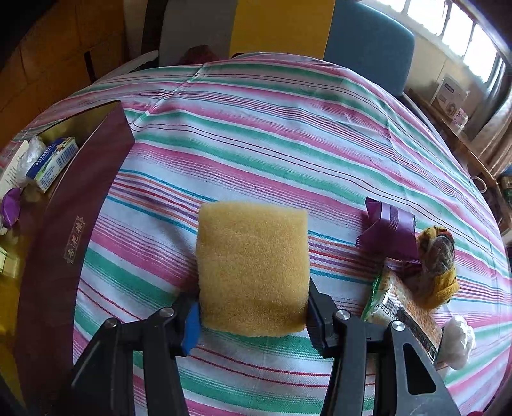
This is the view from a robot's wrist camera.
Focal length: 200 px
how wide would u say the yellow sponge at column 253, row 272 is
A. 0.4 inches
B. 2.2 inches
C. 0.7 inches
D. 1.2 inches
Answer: B
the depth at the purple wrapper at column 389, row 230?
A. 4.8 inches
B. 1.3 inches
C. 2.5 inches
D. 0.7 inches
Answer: A
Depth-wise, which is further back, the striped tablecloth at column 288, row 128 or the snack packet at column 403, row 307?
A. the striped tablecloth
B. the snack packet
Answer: A
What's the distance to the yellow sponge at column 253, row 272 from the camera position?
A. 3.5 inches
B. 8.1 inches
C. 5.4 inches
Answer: A
